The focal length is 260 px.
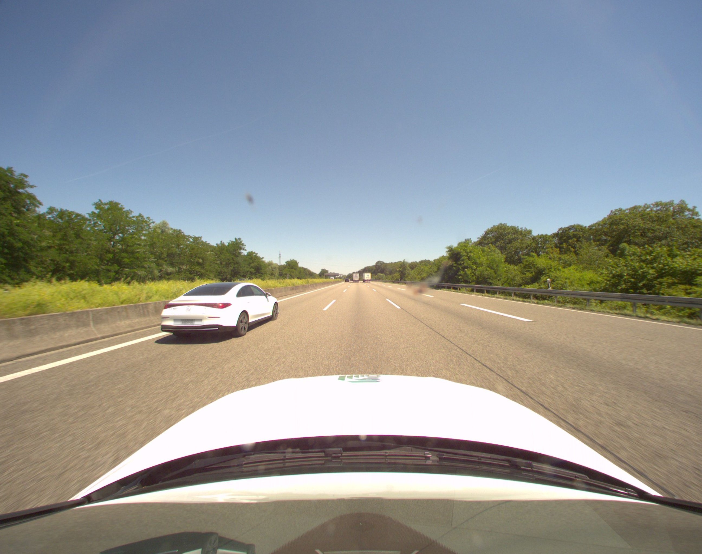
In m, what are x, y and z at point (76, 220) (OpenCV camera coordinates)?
(-31.97, -6.18, 30.04)

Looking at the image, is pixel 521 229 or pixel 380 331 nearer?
pixel 380 331

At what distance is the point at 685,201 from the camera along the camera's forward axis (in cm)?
4046

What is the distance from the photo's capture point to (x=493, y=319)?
9.24m

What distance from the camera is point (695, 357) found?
4.76 m

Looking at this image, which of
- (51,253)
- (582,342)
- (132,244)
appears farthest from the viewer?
(132,244)

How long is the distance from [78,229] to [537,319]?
42.1 metres

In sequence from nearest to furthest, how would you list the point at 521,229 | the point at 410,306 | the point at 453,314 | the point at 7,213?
the point at 453,314 → the point at 410,306 → the point at 7,213 → the point at 521,229

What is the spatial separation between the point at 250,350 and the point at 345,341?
2.12m

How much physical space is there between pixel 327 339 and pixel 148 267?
44.4m

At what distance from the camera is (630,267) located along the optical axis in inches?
545

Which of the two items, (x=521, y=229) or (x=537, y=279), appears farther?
(x=521, y=229)

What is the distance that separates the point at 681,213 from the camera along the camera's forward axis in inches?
1615

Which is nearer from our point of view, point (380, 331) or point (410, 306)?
point (380, 331)

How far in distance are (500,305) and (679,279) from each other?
751cm

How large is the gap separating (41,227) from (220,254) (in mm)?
37176

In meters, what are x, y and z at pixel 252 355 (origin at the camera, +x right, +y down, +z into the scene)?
(-2.06, 1.57, 5.22)

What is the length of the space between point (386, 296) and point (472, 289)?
11.4 meters

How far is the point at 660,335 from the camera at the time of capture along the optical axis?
257 inches

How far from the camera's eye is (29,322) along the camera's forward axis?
571 centimetres

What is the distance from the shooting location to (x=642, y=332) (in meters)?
6.88

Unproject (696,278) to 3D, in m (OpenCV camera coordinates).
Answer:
(14.35, 0.14, 11.06)

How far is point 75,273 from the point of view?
3238 cm
